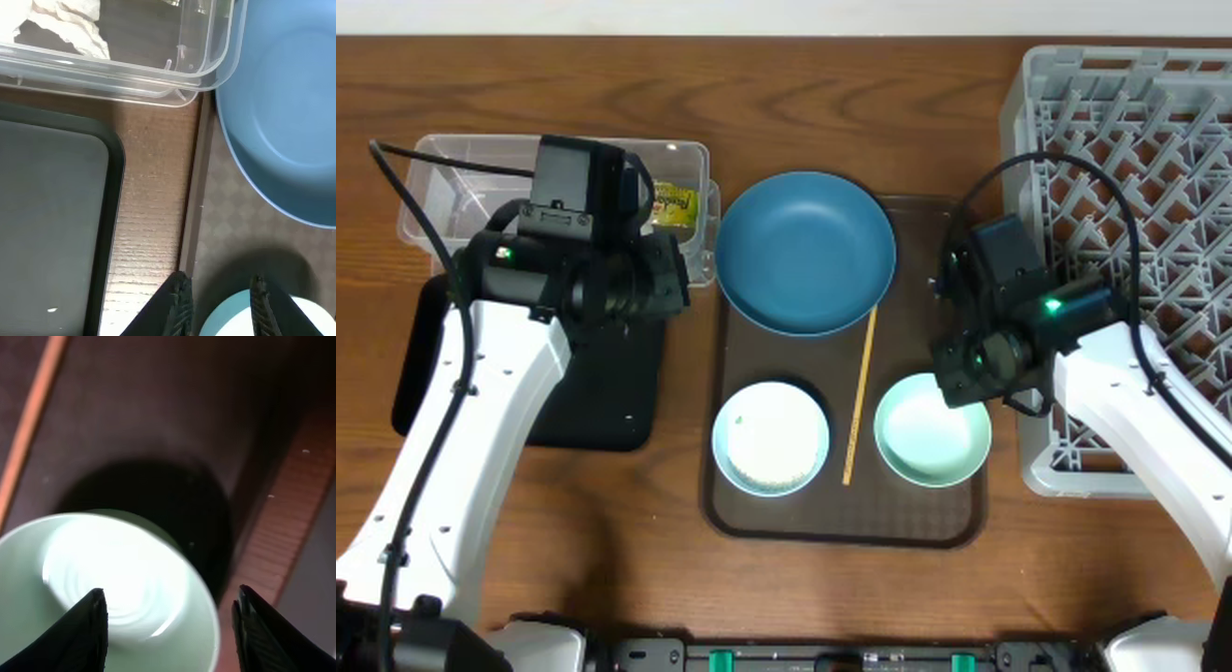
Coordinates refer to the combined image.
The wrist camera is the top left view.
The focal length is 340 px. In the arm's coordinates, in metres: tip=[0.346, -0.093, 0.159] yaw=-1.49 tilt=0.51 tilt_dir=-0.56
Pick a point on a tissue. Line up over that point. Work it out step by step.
Tissue: pixel (61, 14)
Going straight down, the gripper lands at: (145, 203)
Error right in the image ≈ -0.055 m
Error up in the image ≈ 0.125 m
Image right, in the arm's axes = (cos(yaw), sin(yaw)) = (cos(-1.49), sin(-1.49)) = (0.081, -0.997)
Image up, in the arm's axes = (-sin(yaw), cos(yaw)) = (0.997, 0.081)
Move = error right × image right + error up × image up = -0.055 × (0.081, -0.997) + 0.125 × (0.997, 0.081) = (0.120, 0.065) m
Goal = tip + move = (0.346, -0.093) + (0.120, 0.065) = (0.466, -0.028) m
Length of the move = √(0.120² + 0.065²) = 0.136 m
Already lined up (within 0.02 m)? 0.136 ≥ 0.02, so no
